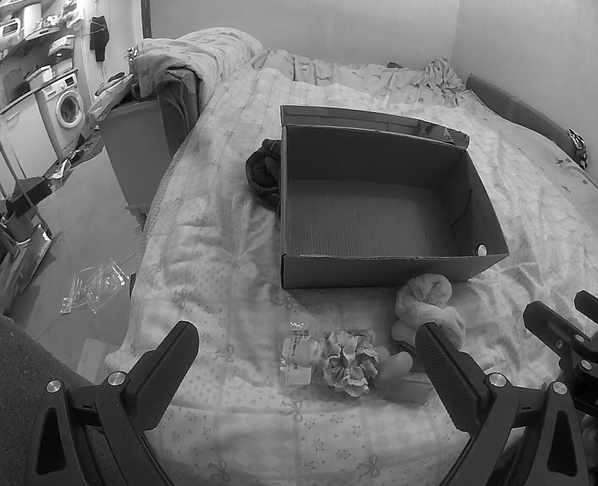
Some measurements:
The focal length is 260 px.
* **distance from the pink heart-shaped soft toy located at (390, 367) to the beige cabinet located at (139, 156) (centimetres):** 95
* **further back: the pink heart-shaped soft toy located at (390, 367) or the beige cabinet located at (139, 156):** beige cabinet
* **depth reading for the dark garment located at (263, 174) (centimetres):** 41
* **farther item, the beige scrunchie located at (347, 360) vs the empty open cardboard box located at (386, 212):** empty open cardboard box
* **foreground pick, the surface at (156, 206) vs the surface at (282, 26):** surface at (156, 206)
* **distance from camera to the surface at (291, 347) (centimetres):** 24
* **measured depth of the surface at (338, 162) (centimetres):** 36
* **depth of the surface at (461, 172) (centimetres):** 34
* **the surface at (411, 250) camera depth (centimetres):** 35
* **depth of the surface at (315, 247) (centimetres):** 34
